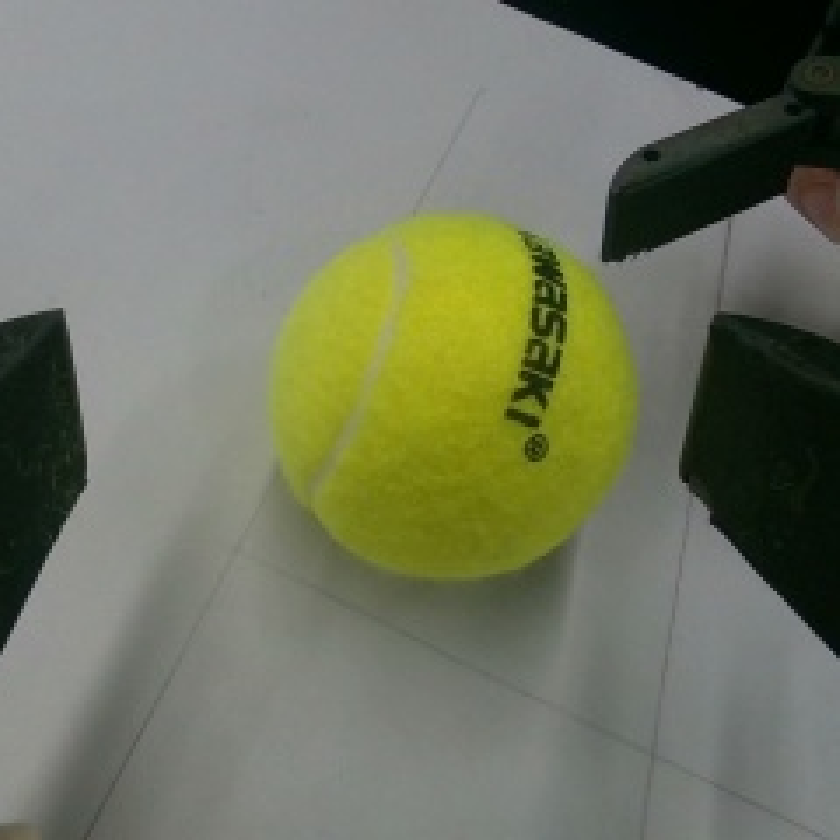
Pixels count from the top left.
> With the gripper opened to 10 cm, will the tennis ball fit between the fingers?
Yep.
